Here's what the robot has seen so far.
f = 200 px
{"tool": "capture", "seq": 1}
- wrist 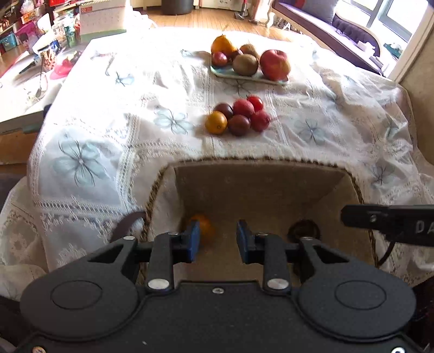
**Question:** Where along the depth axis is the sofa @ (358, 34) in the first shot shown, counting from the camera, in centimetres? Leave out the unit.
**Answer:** 118.7

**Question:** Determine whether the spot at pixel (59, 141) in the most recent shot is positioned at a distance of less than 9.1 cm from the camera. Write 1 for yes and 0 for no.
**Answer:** 0

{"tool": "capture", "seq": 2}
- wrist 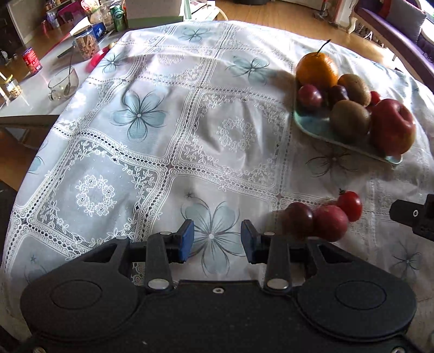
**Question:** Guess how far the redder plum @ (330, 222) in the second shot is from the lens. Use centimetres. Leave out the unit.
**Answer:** 18.3

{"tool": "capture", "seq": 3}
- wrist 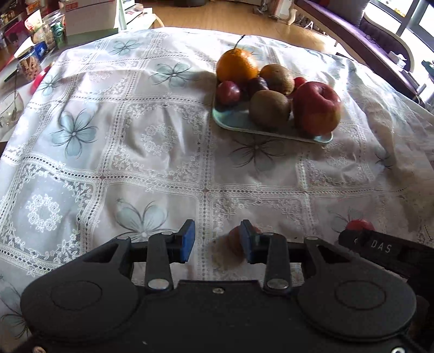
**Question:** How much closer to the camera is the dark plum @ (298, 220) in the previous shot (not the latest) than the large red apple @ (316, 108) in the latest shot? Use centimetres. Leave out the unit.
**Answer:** 4.0

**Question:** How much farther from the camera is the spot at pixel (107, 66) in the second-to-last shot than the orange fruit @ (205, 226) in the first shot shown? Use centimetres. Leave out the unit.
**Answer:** 7.0

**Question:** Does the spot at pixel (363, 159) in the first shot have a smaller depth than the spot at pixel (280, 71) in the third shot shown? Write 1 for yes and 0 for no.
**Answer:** 0

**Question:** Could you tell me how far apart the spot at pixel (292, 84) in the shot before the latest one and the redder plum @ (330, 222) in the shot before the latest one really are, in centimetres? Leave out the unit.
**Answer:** 20.9

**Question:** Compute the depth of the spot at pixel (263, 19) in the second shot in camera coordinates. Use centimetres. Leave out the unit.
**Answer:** 135.3

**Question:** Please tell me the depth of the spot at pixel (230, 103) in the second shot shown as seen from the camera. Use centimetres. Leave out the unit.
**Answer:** 25.3

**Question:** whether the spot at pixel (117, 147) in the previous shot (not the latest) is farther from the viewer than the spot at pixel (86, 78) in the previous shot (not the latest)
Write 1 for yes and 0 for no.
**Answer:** 0

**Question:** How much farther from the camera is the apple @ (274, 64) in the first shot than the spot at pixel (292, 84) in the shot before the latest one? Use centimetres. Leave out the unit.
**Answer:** 10.9

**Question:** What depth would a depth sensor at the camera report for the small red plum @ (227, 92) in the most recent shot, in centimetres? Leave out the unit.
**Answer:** 26.7

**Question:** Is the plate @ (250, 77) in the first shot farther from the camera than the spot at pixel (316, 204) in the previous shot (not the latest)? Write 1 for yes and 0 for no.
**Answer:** 1

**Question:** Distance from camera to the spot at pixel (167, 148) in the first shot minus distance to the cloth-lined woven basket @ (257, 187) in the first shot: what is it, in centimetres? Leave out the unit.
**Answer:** 5.5

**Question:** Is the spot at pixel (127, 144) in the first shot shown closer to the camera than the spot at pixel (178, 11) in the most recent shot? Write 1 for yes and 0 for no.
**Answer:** 1

